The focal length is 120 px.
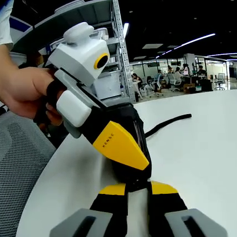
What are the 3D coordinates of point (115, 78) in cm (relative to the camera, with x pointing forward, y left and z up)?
(112.1, 4.0, 39.9)

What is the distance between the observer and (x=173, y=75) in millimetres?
4644

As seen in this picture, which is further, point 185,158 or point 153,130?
point 153,130

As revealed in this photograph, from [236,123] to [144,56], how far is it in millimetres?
6248

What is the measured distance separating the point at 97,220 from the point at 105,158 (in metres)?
0.146

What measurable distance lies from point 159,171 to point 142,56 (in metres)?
6.344

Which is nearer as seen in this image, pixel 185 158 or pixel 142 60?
pixel 185 158

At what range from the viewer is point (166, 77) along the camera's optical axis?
16.308 feet

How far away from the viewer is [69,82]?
10.8cm

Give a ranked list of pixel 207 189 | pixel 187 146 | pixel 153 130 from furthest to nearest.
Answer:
pixel 153 130, pixel 187 146, pixel 207 189

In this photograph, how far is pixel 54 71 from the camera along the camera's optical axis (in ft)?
0.422

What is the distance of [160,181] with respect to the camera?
0.116 metres

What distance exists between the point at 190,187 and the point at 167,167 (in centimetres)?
4.5

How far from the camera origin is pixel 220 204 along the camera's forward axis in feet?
0.182

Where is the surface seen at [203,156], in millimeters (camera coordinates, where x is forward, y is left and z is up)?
(125, -117, -53)

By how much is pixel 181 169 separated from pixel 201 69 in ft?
19.319

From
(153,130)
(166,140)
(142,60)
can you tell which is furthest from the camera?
(142,60)

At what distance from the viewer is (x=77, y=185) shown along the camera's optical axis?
5.55 inches

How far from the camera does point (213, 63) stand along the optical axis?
3.999 meters

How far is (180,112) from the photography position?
1.009 ft

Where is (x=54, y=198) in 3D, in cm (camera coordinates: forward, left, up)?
(12.0, 9.8, -10.8)

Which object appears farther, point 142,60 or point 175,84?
point 142,60

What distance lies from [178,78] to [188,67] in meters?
0.886
